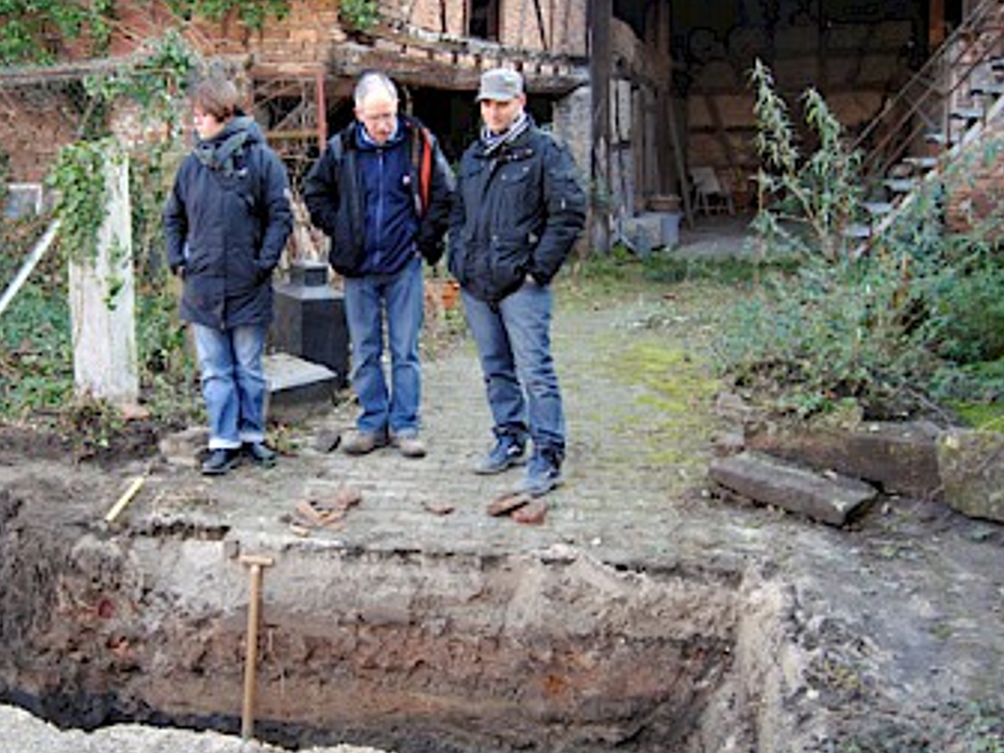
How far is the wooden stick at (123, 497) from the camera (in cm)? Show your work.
Edges: (144, 475), (106, 523)
Physical size ≈ 30.1 cm
Size in pixels = sqrt((144 - 106)^2 + (523 - 475)^2) = 61 px
Focal length ≈ 1160 px
Distance from the camera = focal length * physical size / size in pixels = 1160 * 30.1 / 61 = 572.4 cm
